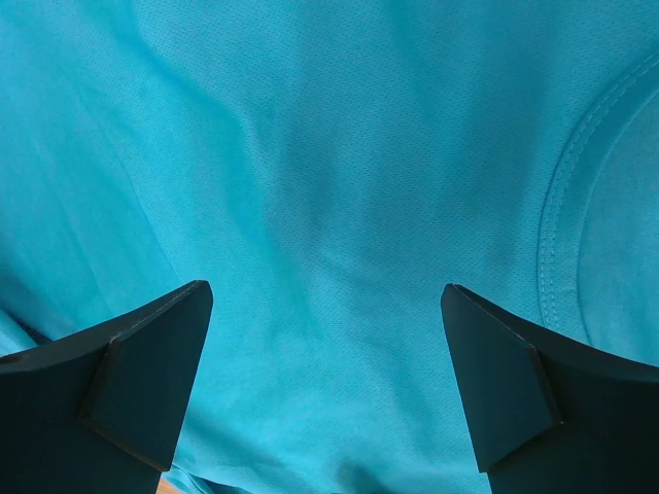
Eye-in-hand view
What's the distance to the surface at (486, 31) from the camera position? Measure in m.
0.140
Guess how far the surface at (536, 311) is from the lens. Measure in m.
0.167
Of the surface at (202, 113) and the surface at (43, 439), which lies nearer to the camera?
surface at (43, 439)
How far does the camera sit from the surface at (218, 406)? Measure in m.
0.258
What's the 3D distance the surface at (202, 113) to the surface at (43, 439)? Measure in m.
0.157
